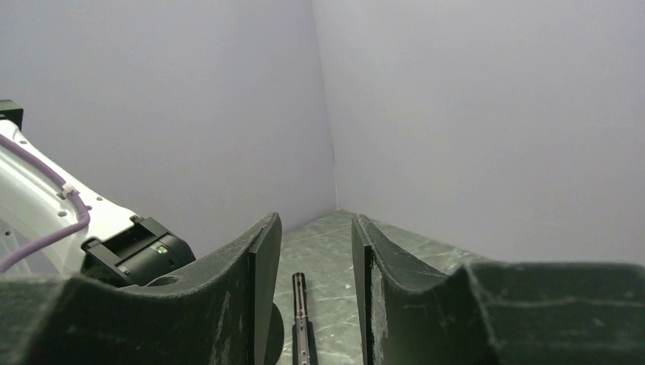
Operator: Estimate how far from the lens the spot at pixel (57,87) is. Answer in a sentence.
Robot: The spot at pixel (57,87) is at a depth of 605 millimeters.
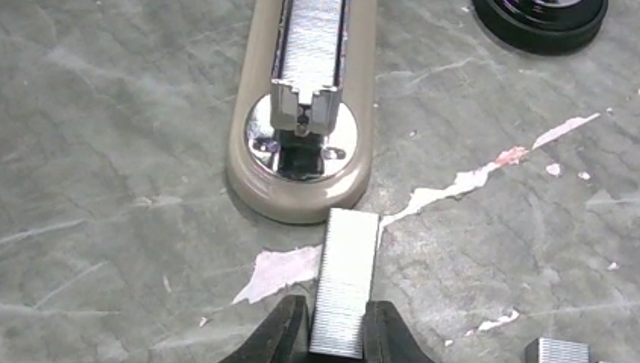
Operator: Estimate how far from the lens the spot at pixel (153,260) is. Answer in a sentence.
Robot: The spot at pixel (153,260) is at a depth of 159 millimeters.
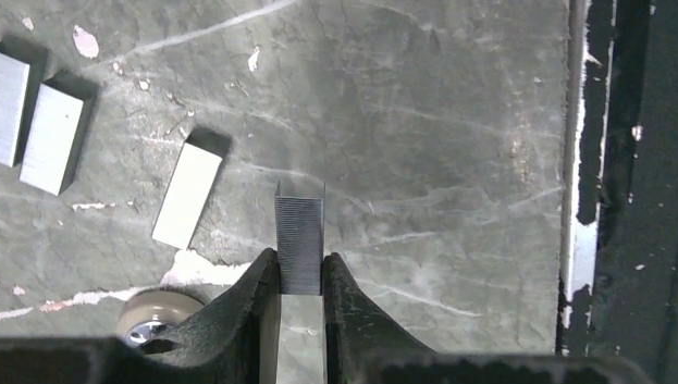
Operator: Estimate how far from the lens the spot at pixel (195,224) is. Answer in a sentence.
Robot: The spot at pixel (195,224) is at a depth of 150 millimeters.
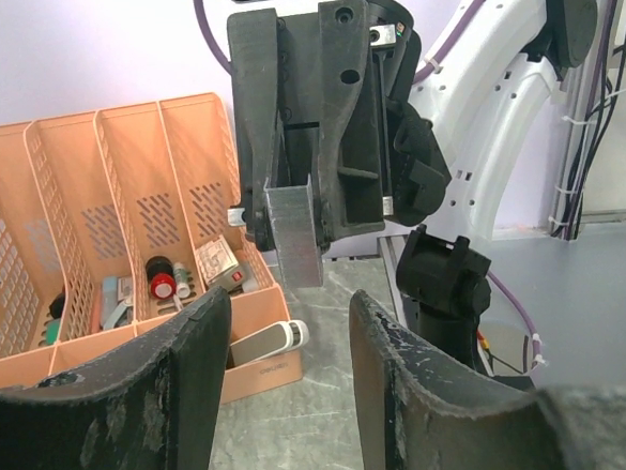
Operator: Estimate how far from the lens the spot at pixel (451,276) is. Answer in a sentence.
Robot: The spot at pixel (451,276) is at a depth of 437 millimeters.
